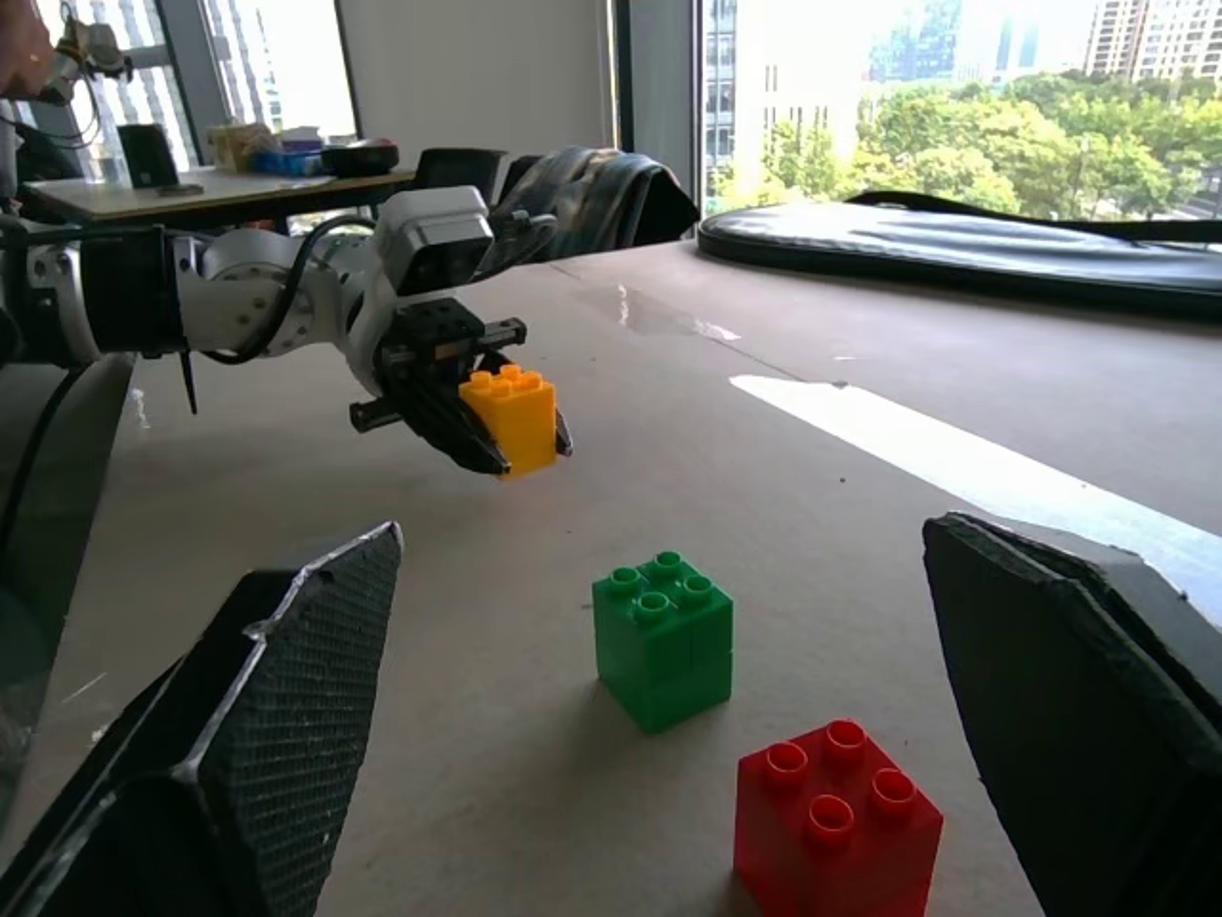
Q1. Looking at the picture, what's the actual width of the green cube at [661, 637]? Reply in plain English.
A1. Somewhere near 4.2 centimetres.

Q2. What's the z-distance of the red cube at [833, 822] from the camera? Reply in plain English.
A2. The camera is 15.4 centimetres from the red cube at [833, 822].

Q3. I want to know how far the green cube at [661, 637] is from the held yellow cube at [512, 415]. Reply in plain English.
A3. Roughly 16.7 centimetres in a straight line.

